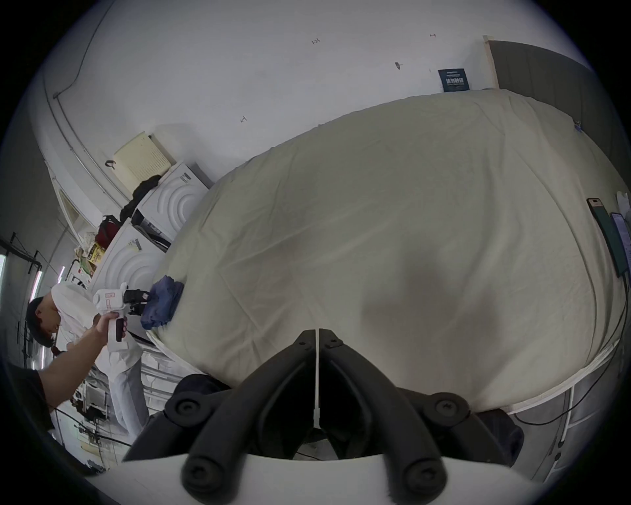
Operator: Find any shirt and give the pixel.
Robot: (161, 305)
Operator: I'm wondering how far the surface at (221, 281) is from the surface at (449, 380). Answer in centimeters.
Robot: 44.8 cm
